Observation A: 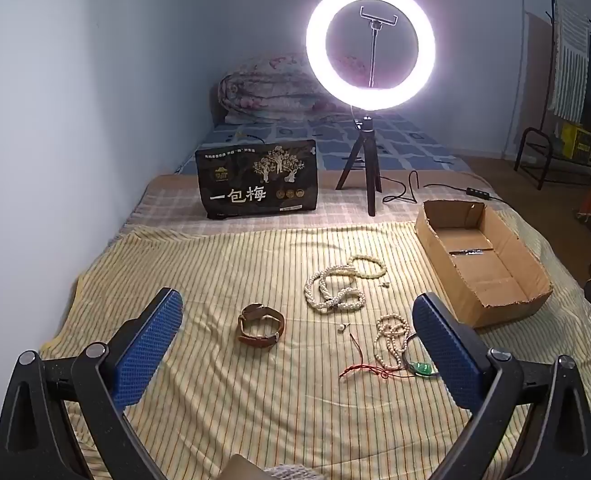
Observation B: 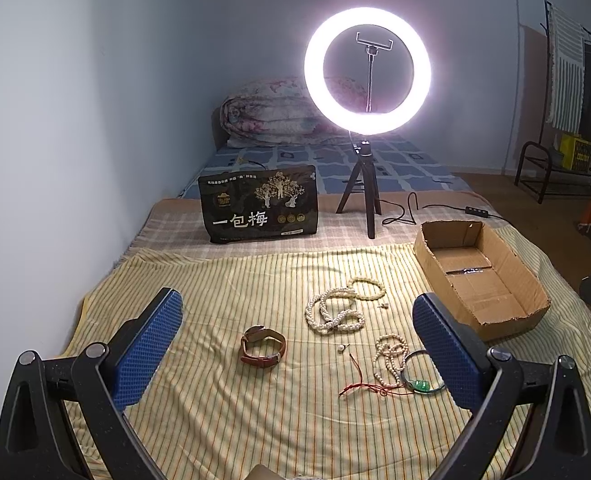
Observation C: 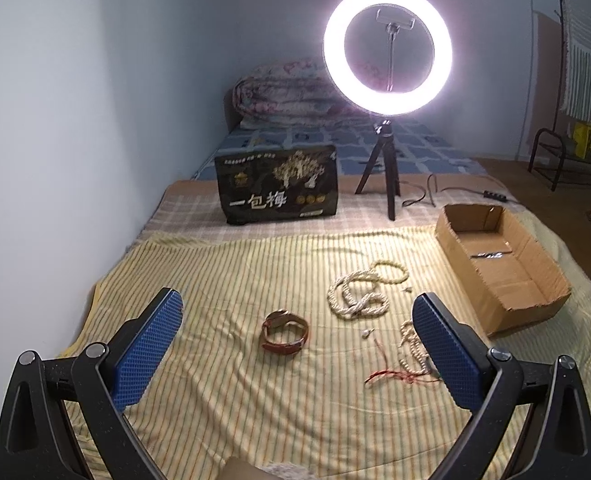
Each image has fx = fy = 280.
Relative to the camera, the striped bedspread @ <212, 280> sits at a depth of 16.9 inches.
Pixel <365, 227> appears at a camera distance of 21.3 inches.
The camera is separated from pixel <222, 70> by 42.3 inches.
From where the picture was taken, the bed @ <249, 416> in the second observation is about 10.9 inches away.
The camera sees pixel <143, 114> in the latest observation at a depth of 20.7 inches.
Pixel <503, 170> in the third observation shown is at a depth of 62.5 inches.
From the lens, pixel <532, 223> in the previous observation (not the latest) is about 47.3 inches away.
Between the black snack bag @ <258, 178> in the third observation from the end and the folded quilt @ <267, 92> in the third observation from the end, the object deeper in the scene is the folded quilt.
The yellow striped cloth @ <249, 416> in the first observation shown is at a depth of 10.3 inches.
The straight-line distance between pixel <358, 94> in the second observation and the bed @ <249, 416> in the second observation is 50.0 inches.
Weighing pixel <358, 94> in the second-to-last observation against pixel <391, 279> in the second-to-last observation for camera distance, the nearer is pixel <391, 279> in the second-to-last observation.
